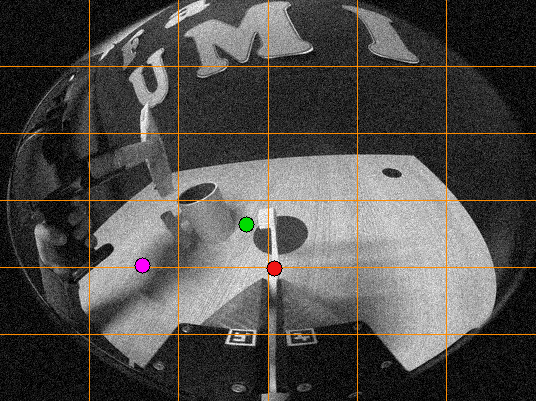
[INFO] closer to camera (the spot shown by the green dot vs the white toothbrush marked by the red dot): The white toothbrush marked by the red dot.
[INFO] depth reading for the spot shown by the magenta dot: 25.4 centimeters.
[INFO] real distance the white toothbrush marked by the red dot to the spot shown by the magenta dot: 27.2 centimeters.
